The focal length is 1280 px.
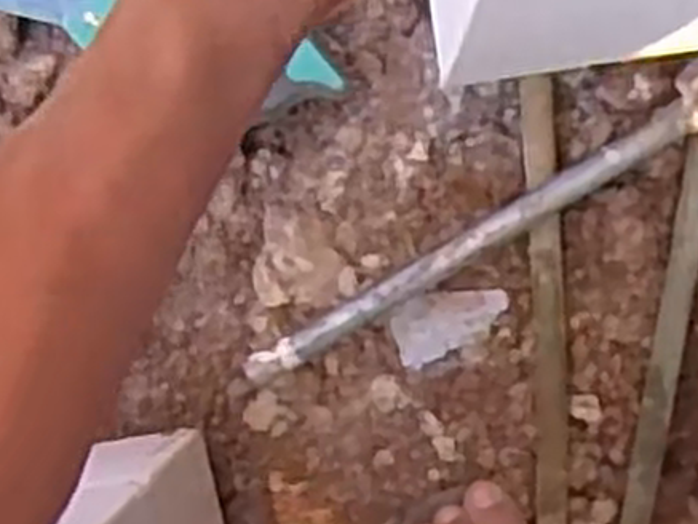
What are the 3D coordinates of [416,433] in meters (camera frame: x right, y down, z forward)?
(0.041, 0.106, 0.790)

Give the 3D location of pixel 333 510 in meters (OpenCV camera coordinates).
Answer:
(-0.010, 0.156, 0.801)

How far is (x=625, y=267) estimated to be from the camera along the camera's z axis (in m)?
0.778

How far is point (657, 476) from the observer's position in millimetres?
784

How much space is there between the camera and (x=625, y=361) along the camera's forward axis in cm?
78.3

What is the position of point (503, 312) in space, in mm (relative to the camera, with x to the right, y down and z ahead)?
(93, 30, 767)

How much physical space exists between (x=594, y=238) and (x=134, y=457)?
30.0 cm

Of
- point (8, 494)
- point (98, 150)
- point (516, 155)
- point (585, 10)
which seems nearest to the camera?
point (8, 494)

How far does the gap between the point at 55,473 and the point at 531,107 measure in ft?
1.805

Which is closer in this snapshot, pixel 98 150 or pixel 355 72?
pixel 98 150

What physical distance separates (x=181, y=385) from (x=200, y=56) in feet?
1.808

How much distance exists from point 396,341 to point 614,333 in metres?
0.132

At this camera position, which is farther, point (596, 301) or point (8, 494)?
point (596, 301)

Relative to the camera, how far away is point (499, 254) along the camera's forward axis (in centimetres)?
76.3

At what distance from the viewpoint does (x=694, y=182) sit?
2.497 ft

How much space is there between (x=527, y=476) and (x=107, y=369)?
560 millimetres

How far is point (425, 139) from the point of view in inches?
29.91

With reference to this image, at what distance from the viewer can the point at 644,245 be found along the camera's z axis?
77.8cm

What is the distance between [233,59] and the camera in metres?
0.291

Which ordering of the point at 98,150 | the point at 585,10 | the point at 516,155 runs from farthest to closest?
1. the point at 516,155
2. the point at 585,10
3. the point at 98,150

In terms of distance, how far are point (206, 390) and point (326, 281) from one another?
106 millimetres

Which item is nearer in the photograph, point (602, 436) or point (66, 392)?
point (66, 392)

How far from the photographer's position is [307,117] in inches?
30.92
